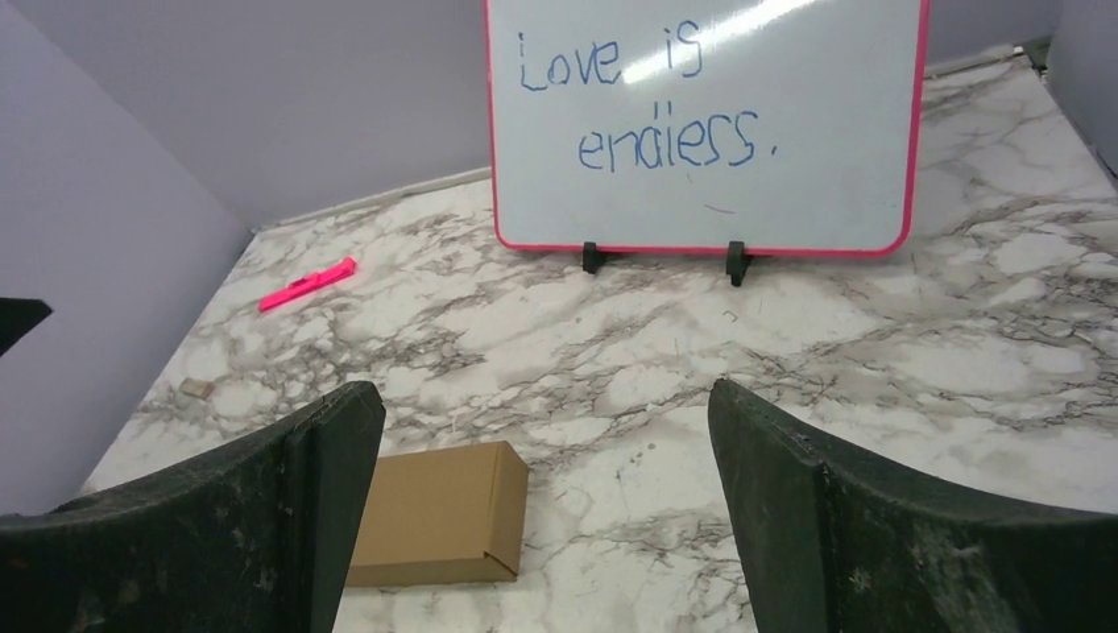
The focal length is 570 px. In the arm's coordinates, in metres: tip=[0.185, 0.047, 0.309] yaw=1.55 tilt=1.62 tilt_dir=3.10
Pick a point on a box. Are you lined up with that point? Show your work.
Box: at (441, 533)
Spot straight below the gripper: below the image
Error right in the image ≈ -0.187 m
Error up in the image ≈ 0.086 m
Image right, in the arm's axes = (cos(yaw), sin(yaw)) = (cos(1.55), sin(1.55)) = (0.021, 1.000)
Image up, in the arm's axes = (-sin(yaw), cos(yaw)) = (-1.000, 0.021)
Move = error right × image right + error up × image up = -0.187 × (0.021, 1.000) + 0.086 × (-1.000, 0.021) = (-0.090, -0.185) m
Target = tip + move = (0.185, 0.047) + (-0.090, -0.185) = (0.095, -0.138) m
Distance to move = √((-0.090)² + (-0.185)²) = 0.206 m
Lined up (within 0.02 m)? 0.206 ≥ 0.02, so no
